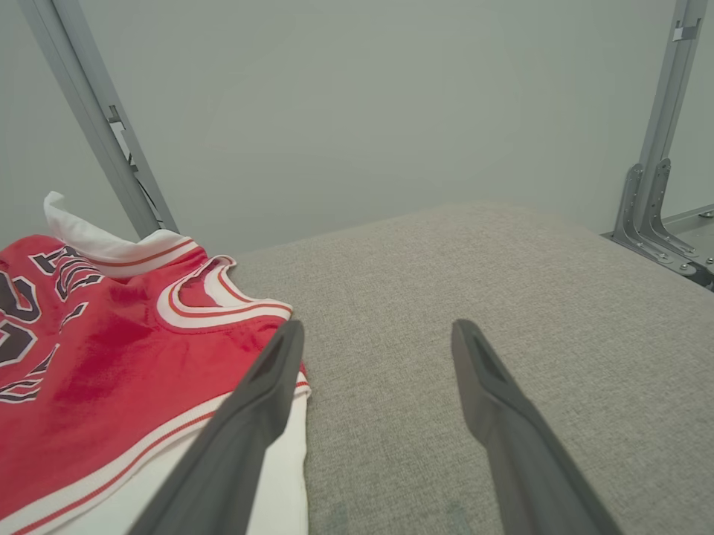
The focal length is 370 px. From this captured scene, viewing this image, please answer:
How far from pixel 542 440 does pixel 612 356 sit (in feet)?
0.52

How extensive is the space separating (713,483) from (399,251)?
0.812 ft

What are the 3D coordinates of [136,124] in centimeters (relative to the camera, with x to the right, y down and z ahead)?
(-32.9, -21.3, 57.1)

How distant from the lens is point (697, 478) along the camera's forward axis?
12.4cm

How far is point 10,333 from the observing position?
24.6 cm

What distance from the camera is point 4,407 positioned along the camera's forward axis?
7.72 inches

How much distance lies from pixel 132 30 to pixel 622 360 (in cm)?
67.0

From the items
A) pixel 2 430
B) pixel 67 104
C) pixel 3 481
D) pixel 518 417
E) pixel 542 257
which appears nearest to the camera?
pixel 518 417

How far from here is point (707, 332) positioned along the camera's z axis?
18.9 cm

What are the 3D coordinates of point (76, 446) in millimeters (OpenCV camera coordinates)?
(-132, 84, 166)

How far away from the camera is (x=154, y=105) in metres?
0.56

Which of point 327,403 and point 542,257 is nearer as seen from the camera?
point 327,403

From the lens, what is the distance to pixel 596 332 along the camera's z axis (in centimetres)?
20.5

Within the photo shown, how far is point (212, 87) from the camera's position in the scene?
567 mm

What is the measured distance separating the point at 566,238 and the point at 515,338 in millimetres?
153

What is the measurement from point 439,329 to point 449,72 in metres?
0.53

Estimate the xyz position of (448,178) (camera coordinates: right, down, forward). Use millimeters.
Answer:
(171, -165, 695)

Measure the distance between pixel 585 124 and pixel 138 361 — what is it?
79.6 centimetres

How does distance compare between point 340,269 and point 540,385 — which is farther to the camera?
point 340,269

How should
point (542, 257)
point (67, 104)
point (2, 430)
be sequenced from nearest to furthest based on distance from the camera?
point (2, 430) → point (542, 257) → point (67, 104)

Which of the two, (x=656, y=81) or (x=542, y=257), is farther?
(x=656, y=81)

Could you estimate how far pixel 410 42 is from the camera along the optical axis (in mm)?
583

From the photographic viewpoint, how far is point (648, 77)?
2.167ft
